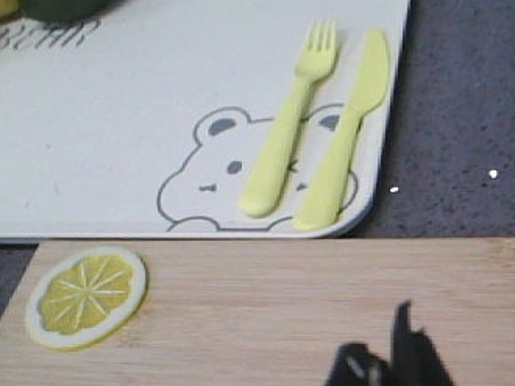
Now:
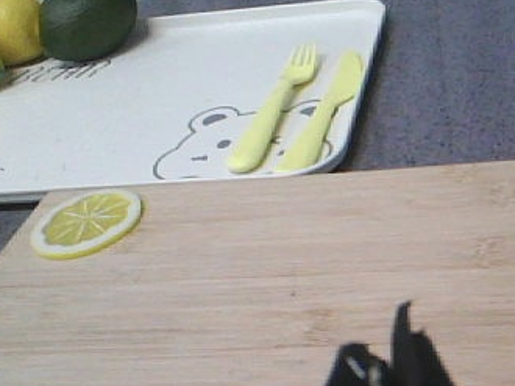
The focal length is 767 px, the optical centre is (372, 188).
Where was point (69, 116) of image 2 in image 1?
[58, 107]
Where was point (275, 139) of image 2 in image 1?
[293, 166]
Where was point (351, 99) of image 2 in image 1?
[379, 107]
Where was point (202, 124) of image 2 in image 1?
[208, 133]
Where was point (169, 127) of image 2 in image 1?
[171, 135]
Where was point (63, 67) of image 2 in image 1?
[46, 29]
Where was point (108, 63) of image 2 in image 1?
[97, 25]
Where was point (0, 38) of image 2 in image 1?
out of view
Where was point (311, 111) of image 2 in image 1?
[333, 123]
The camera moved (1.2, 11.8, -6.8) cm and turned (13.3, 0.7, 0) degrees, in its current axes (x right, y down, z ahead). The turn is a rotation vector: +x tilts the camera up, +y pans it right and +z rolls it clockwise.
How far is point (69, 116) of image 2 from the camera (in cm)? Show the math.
Same point in image 1: (58, 107)
Lens distortion: small
Corrected for the turn = (58, 107) rotated by (-13.3, -0.7, 0) degrees = (46, 286)
Disparity in y = 286 - 116 = 170 px
Pixels from centre = 286 - 188 = 98 px
Depth = (focal length × move down - pixels from centre × move ahead) / disparity = (767 × 11.8 - 98 × (-6.8)) / 170 = (9050.6 - (-666.4)) / 170 = 9717 / 170 = 57.2 cm
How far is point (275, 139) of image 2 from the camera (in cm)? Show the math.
Same point in image 1: (293, 166)
Lens distortion: small
Corrected for the turn = (293, 166) rotated by (-13.3, -0.7, 0) degrees = (282, 346)
Disparity in y = 346 - 139 = 207 px
Pixels from centre = 346 - 188 = 158 px
Depth = (focal length × move down - pixels from centre × move ahead) / disparity = (767 × 11.8 - 158 × (-6.8)) / 207 = (9050.6 - (-1074.4)) / 207 = 10125 / 207 = 48.9 cm
